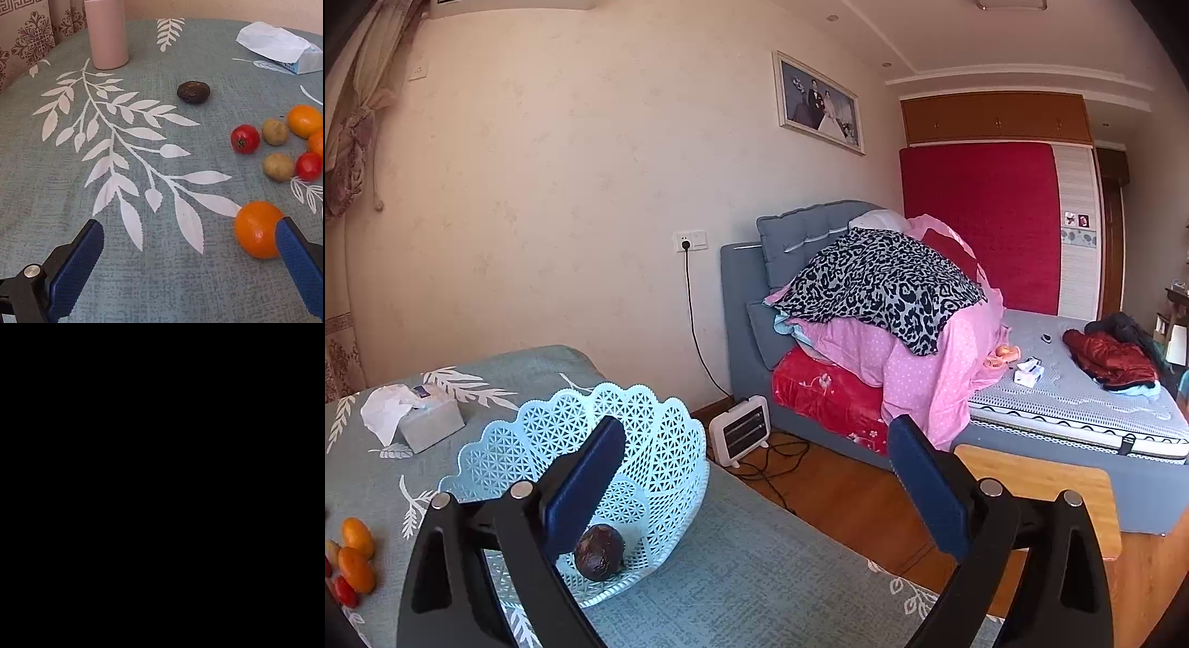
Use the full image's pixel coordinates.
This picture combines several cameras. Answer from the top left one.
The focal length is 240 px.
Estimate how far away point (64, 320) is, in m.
0.112
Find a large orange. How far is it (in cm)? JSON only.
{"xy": [256, 229], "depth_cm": 14.4}
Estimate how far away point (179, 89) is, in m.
0.284
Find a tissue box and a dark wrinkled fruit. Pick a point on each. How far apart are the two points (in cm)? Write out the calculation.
Tissue box: pixel (285, 48), depth ≈ 35.1 cm
Dark wrinkled fruit: pixel (193, 92), depth ≈ 27.9 cm
Offset in the image plane ≈ 18.8 cm
Depth offset = 35.1 - 27.9 = 7.2 cm
Straight-line distance = sqrt(offset in the image plane^2 + depth offset^2) = sqrt(18.8^2 + 7.2^2) = 20.1 cm
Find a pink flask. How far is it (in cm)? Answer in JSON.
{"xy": [106, 21], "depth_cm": 31.8}
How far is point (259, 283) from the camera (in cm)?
13.9
